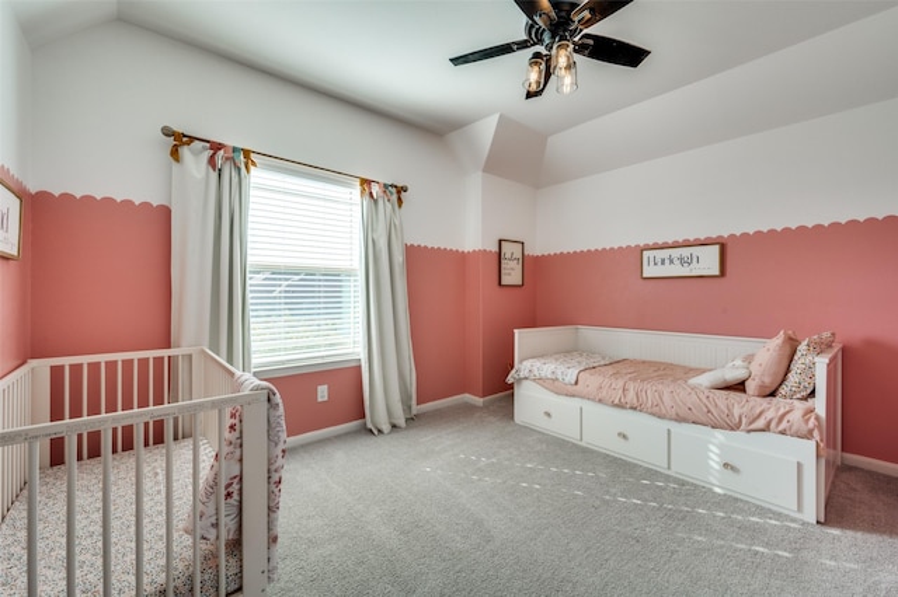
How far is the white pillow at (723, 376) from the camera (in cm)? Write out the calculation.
Endpoints: (691, 385), (748, 366)
True span ≈ 35.9 cm
Span in pixels = √((748 − 691)² + (385 − 366)²) = 60 px
Focal length ≈ 390 px
Distance = focal length × true span ÷ span in pixels = 390 × 35.9 ÷ 60 = 233.3 cm
